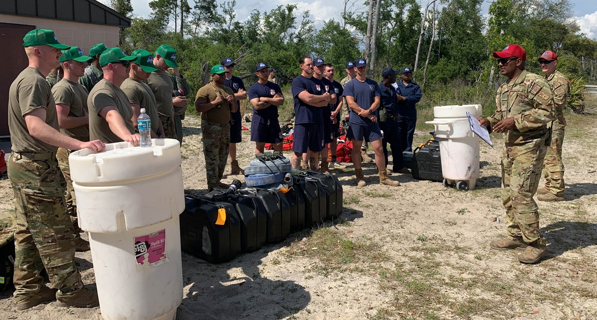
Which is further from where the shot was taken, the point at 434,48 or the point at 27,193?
the point at 434,48

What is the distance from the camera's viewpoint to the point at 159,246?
2.94 metres

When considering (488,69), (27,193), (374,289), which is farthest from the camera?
(488,69)

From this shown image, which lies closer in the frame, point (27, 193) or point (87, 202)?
point (87, 202)

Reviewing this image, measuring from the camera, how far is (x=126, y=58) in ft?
12.9

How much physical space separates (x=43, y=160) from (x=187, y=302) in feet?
5.38

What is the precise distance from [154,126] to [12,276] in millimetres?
1975

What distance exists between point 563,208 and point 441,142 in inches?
78.4

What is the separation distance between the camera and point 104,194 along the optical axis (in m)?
2.68

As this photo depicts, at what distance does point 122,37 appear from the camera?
25.4 m

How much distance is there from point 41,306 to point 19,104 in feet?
5.53

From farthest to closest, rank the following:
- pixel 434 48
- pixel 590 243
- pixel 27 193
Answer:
pixel 434 48, pixel 590 243, pixel 27 193

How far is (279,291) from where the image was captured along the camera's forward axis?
4102 millimetres

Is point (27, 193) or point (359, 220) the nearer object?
point (27, 193)

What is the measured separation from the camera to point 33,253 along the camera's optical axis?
12.3 feet

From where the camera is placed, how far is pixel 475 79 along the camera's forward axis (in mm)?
32688

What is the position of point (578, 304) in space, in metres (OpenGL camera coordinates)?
(2.40, -1.24, -3.85)

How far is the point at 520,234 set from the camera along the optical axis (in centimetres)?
488

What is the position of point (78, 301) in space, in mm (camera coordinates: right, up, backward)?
(-1792, -1155, -3660)

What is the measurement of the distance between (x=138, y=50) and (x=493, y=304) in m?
4.34

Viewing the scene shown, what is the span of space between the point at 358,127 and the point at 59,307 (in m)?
5.15

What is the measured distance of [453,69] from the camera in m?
34.9

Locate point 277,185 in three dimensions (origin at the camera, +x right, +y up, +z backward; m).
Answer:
(-0.25, -0.31, -5.28)
